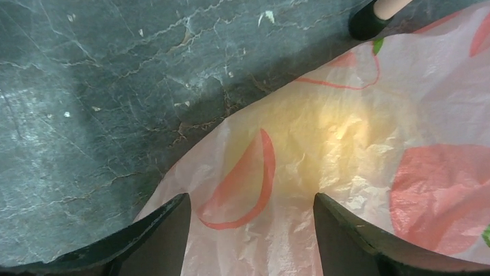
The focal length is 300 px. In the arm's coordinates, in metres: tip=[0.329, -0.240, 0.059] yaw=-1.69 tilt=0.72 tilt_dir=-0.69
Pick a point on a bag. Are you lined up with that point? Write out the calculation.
Bag: pixel (400, 132)
Where the gripper would land if it went straight down: (251, 201)
Error right in the picture ≈ 0.084 m
Error up in the picture ≈ 0.031 m
Picture right, in the arm's axes = (cos(yaw), sin(yaw)) = (cos(-1.69), sin(-1.69)) = (-0.119, -0.993)
Picture up, in the arm's axes = (-sin(yaw), cos(yaw)) = (0.993, -0.119)
Move = error right × picture right + error up × picture up = 0.084 × (-0.119, -0.993) + 0.031 × (0.993, -0.119) = (0.021, -0.087) m
New position = tip + move = (0.329, -0.240) + (0.021, -0.087) = (0.350, -0.327) m
Length of the move = √(0.021² + (-0.087)²) = 0.089 m
Lined up (within 0.02 m)? 0.089 ≥ 0.02, so no
